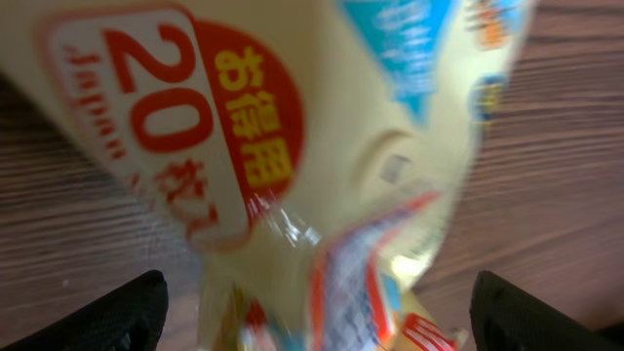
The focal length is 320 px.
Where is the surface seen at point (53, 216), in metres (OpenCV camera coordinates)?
(-0.085, 0.013, 0.102)

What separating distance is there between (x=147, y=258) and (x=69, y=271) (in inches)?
1.06

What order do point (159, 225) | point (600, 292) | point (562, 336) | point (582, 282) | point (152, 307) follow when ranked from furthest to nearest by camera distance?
point (600, 292), point (582, 282), point (159, 225), point (152, 307), point (562, 336)

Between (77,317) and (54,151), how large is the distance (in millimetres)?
51

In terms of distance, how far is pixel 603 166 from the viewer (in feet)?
0.544

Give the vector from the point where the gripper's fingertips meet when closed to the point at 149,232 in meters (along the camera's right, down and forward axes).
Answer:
(-0.059, -0.013, 0.020)

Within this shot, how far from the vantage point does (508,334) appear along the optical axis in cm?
7.0

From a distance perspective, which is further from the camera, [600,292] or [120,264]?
[600,292]

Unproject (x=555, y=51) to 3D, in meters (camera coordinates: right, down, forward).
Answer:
(0.089, -0.046, 0.116)

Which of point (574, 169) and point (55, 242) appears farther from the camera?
point (574, 169)

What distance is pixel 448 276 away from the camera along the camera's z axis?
0.191 meters

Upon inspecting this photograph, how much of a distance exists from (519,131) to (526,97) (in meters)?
0.016

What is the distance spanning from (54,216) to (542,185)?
21.2cm

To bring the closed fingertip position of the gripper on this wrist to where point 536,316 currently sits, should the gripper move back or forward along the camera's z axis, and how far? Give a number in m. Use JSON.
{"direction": "back", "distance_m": 0.029}

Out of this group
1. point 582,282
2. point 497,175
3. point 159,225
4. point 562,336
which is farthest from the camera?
point 582,282

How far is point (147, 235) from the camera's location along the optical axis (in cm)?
11.6

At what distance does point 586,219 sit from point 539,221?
0.133ft

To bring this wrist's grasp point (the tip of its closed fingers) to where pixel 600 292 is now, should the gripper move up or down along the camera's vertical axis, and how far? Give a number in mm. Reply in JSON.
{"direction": "down", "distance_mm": 69}

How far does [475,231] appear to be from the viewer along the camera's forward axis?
17.1 centimetres

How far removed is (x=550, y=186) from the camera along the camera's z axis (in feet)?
0.541

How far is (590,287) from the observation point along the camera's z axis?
263 mm

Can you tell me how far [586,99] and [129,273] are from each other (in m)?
0.203

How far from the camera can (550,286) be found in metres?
0.240

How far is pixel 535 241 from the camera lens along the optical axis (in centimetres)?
19.5

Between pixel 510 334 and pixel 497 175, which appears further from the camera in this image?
pixel 497 175

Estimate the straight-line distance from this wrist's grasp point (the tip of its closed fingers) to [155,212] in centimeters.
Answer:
6.1

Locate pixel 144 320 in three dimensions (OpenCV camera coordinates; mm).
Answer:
(-45, 39, 84)
